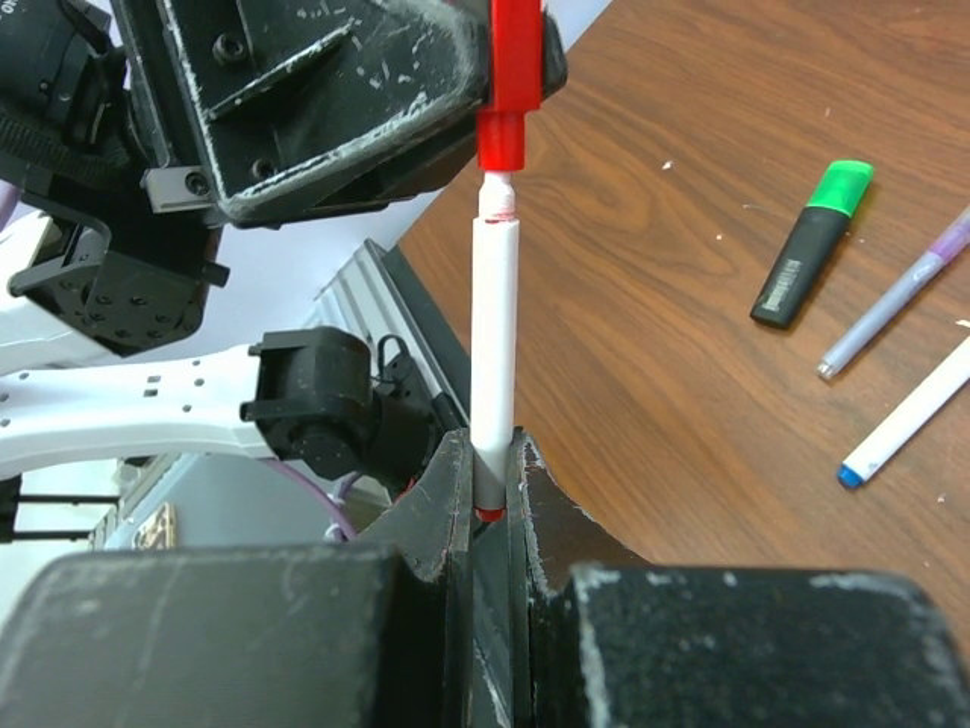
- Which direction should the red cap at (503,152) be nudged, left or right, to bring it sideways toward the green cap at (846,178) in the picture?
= right
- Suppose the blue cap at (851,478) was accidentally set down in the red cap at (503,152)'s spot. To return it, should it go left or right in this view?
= right
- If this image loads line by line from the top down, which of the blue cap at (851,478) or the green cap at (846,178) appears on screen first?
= the green cap
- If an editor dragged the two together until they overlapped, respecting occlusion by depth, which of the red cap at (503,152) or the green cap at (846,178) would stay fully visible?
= the red cap
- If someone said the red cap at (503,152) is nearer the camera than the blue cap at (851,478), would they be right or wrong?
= right
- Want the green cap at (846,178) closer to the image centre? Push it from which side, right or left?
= right
